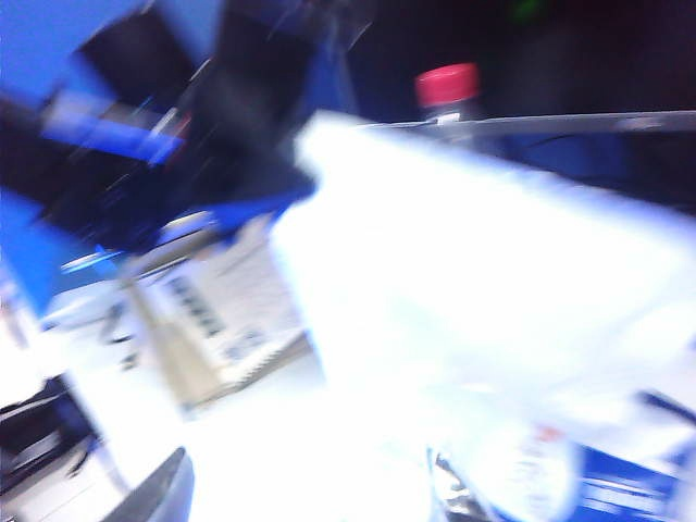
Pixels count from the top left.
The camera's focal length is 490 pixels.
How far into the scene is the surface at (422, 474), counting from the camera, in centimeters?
32.8 centimeters
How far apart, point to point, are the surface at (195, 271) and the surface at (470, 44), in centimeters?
32.8 centimeters
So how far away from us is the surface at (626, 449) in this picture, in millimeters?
244 millimeters
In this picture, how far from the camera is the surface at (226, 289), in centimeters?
43.9 centimeters
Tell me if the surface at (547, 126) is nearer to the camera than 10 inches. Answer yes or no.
no
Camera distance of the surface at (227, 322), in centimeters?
43.8 centimeters
